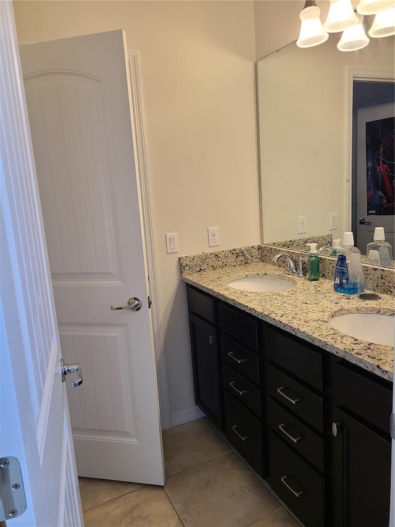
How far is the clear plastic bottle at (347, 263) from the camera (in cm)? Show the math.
Opposite edges: (349, 232), (348, 294)
Real size ≈ 27.4 cm
Apparent size = √((349 - 348)² + (294 - 232)²) = 62 px
Focal length ≈ 400 px
Distance from the camera = focal length × real size / apparent size = 400 × 27.4 / 62 = 176.8 cm
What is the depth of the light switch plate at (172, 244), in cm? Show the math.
Opposite edges: (171, 233), (172, 253)
Real size ≈ 11.6 cm
Apparent size = √((172 - 171)² + (253 - 233)²) = 20 px
Distance from the camera = focal length × real size / apparent size = 400 × 11.6 / 20 = 232.0 cm
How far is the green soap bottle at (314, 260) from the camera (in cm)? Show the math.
Opposite edges: (313, 243), (313, 281)
Real size ≈ 18.8 cm
Apparent size = 281 - 243 = 38 px
Distance from the camera = focal length × real size / apparent size = 400 × 18.8 / 38 = 197.9 cm
